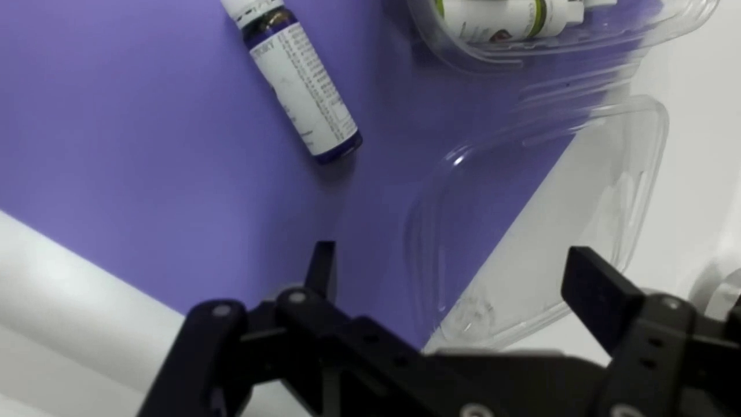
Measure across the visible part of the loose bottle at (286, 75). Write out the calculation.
Actual size ≈ 2.3 cm
Endpoints: (269, 85), (319, 57)
Apparent size = √((319 - 269)² + (85 - 57)²) = 57 px
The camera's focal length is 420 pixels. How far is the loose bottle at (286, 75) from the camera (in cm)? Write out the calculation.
Distance = focal length × actual size / apparent size = 420 × 2.3 / 57 = 16.9 cm
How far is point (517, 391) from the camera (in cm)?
8.6
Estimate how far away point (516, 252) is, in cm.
26.6
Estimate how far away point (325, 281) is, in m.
0.13
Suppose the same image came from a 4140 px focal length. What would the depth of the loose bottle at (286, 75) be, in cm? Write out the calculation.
Distance = focal length × actual size / apparent size = 4140 × 2.3 / 57 = 167.1 cm
